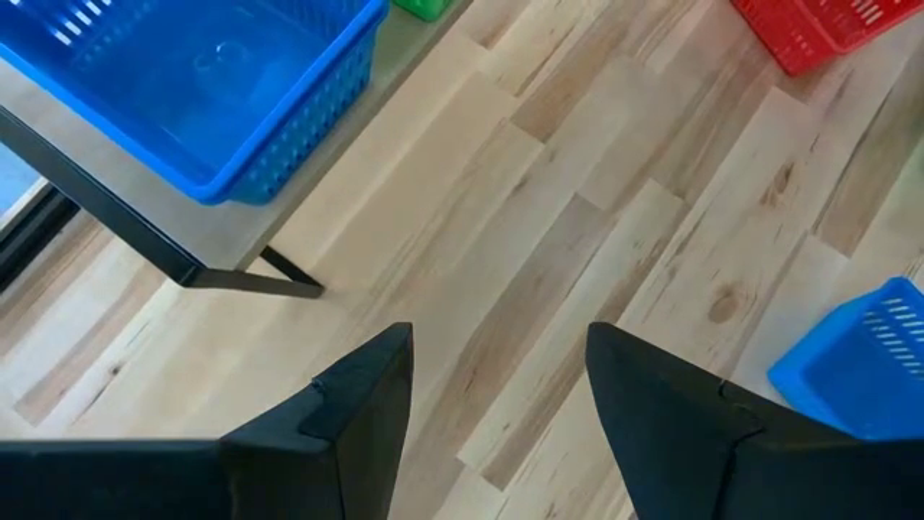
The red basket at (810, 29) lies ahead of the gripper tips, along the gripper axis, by 12.7 inches.
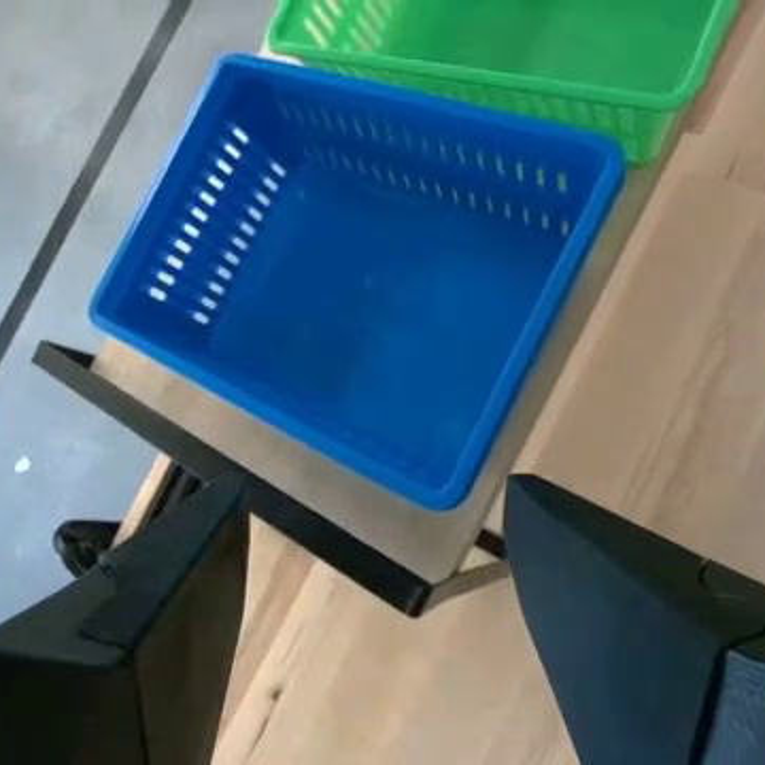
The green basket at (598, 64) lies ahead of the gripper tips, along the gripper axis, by 7.4 inches.
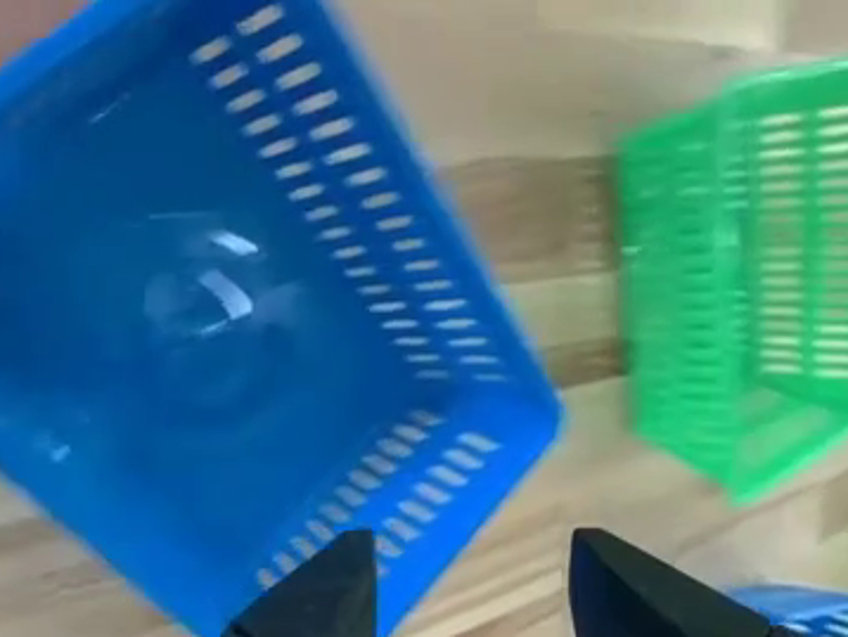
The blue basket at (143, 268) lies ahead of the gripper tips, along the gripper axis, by 4.5 inches.
